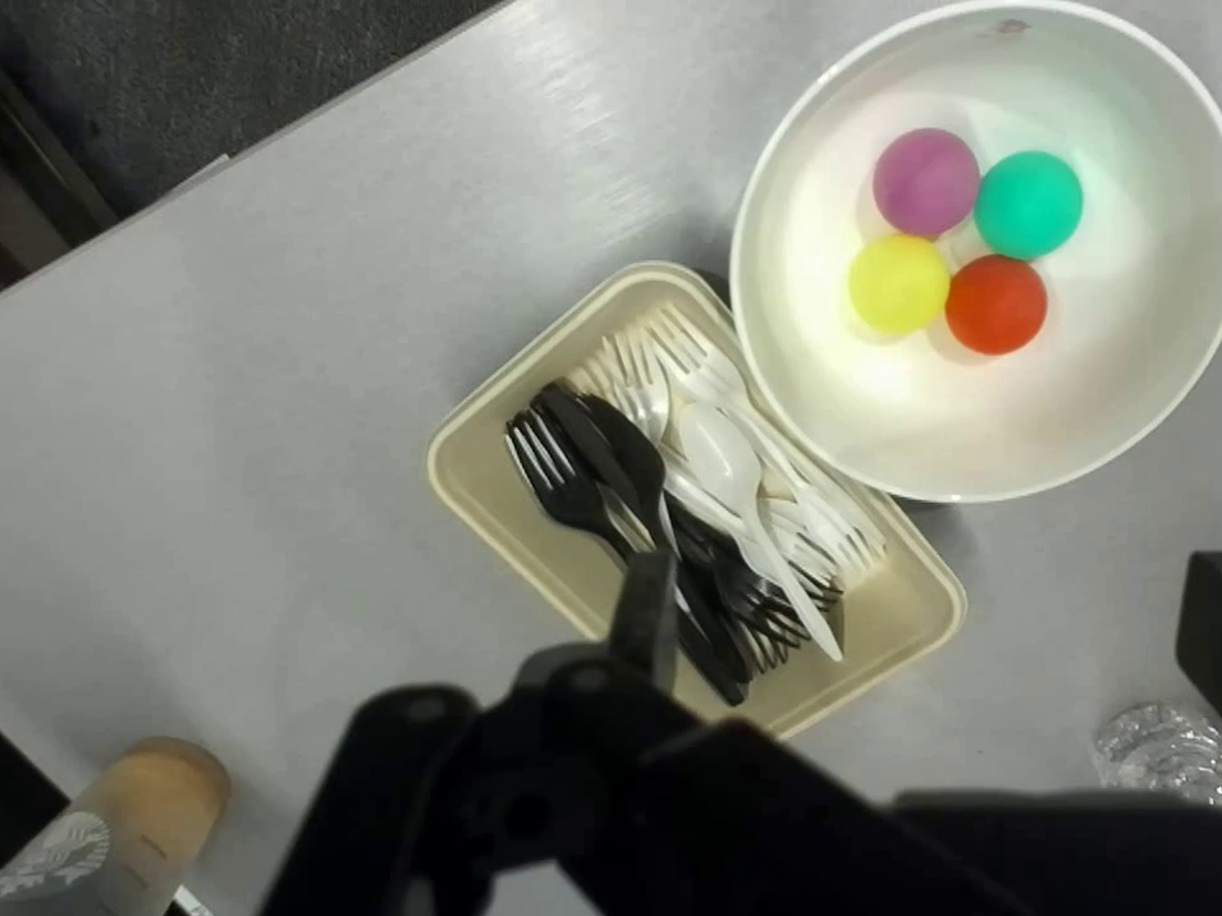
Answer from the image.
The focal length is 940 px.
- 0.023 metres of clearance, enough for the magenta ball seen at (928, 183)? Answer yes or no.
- no
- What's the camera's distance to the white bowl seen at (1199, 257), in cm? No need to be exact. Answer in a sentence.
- The z-distance from the camera to the white bowl seen at (1199, 257) is 34 centimetres.
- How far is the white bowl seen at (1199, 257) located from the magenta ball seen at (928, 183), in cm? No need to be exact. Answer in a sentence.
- The magenta ball seen at (928, 183) lies at a distance from the white bowl seen at (1199, 257) of about 10 centimetres.
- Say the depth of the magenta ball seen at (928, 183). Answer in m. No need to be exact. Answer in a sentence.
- The magenta ball seen at (928, 183) appears at a camera distance of 0.34 metres.
